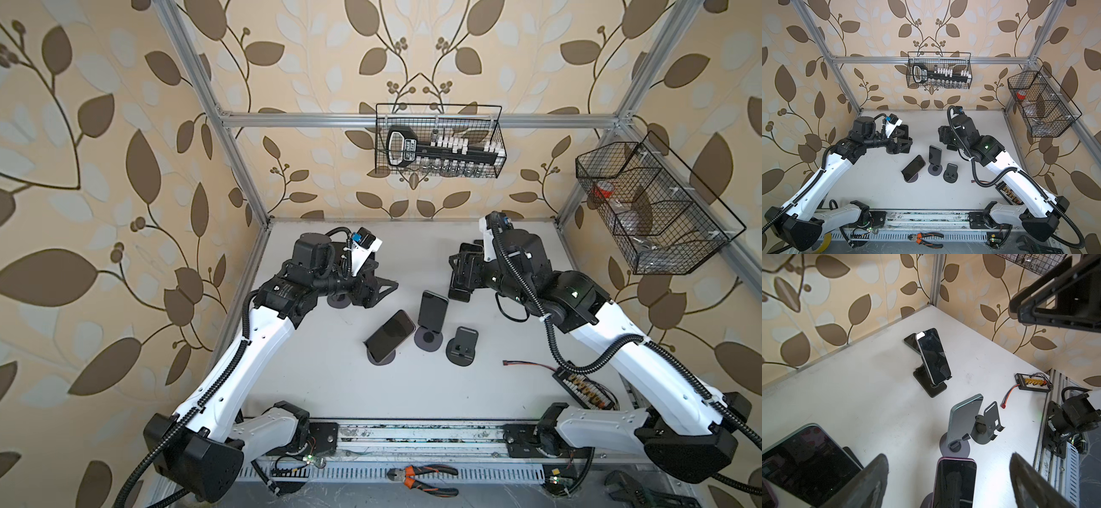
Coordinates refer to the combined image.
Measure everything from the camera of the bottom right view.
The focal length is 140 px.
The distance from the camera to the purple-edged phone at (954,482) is 0.240 m.
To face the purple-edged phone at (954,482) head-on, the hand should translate 0.008 m right and 0.166 m down.
